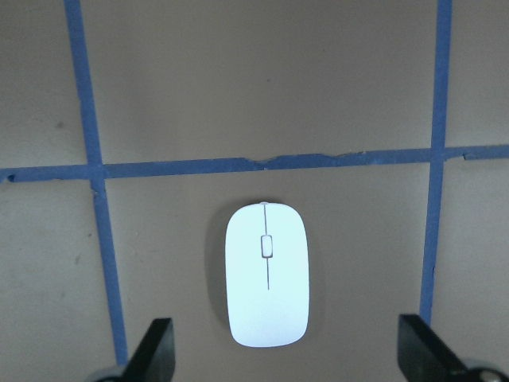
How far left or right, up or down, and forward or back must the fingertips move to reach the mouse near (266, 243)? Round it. Left: 1 centimeter, up: 1 centimeter, forward: 9 centimeters.
